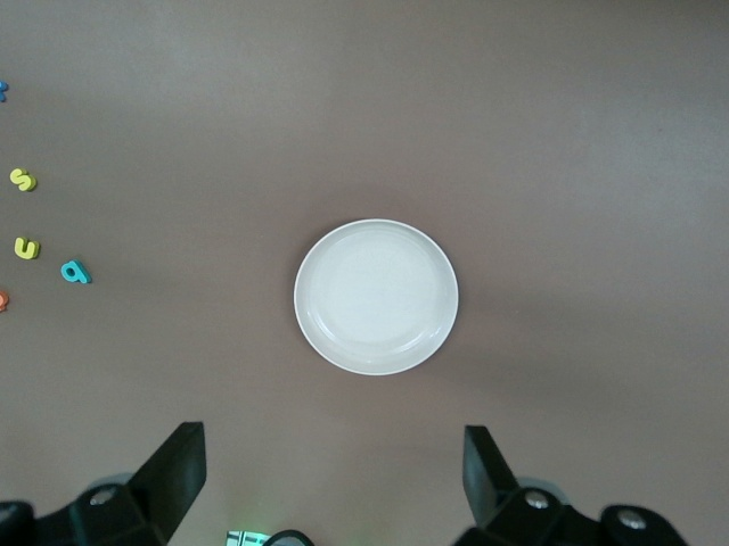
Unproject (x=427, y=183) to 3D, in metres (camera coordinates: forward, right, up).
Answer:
(0.520, 0.071, 0.108)

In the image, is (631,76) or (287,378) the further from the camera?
(287,378)

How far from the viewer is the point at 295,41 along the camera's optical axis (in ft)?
1.589

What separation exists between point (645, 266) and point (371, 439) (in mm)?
417

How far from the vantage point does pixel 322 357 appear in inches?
22.79

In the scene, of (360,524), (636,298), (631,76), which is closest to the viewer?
(631,76)

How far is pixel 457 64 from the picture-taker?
19.17 inches

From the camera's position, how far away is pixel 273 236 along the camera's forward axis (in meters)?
0.540

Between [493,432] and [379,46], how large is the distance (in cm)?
50.8

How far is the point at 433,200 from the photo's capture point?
52.5 cm

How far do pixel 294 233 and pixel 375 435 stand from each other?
0.296m

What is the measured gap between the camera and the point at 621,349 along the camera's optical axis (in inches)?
22.29

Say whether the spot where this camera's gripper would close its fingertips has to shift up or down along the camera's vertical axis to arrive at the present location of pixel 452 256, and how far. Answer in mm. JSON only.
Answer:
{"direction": "up", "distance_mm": 82}

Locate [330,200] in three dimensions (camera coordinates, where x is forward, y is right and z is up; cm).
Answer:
(52.8, -4.4, 8.9)

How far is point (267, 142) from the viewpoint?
0.512 m

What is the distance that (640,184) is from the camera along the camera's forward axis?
515 mm

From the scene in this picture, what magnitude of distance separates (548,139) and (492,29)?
136 mm

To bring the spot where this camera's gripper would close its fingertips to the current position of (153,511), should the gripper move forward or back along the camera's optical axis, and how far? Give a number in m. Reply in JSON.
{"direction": "back", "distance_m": 0.049}

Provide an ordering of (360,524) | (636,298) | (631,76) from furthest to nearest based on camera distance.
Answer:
1. (360,524)
2. (636,298)
3. (631,76)

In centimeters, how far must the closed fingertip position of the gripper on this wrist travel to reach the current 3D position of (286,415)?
46.8

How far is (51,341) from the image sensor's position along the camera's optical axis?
0.581 meters

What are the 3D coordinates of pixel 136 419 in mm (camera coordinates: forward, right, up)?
(609, -322, -201)

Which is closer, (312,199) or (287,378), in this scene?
(312,199)

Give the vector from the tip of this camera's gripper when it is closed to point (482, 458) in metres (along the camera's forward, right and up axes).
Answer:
(-0.040, 0.043, 0.008)

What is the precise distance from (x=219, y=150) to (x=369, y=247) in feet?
0.690

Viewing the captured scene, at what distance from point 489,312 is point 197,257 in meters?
0.372

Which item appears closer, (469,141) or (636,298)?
(469,141)
